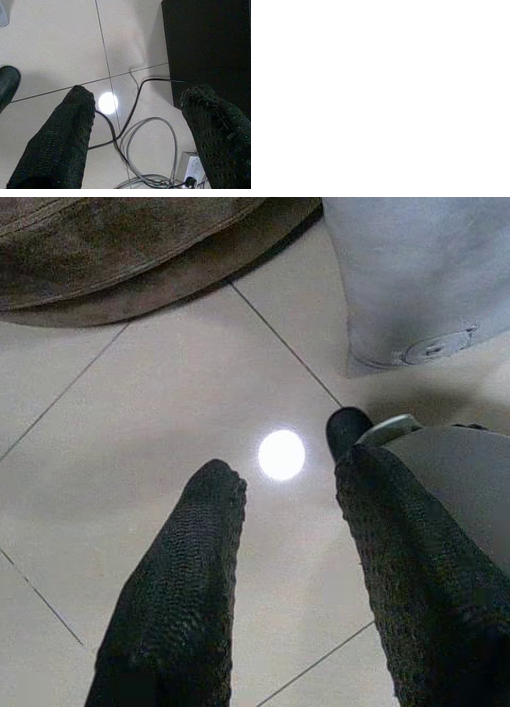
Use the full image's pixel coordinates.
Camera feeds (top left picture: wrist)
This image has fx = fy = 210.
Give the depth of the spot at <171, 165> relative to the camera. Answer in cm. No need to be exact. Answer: 87 cm
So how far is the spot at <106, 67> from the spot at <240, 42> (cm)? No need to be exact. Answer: 39 cm
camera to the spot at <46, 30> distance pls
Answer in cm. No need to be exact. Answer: 60 cm
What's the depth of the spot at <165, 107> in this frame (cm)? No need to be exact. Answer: 82 cm
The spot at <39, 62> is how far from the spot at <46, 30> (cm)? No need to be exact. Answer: 10 cm
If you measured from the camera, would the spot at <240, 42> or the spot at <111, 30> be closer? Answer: The spot at <240, 42>
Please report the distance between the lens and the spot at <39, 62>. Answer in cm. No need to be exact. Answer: 61 cm
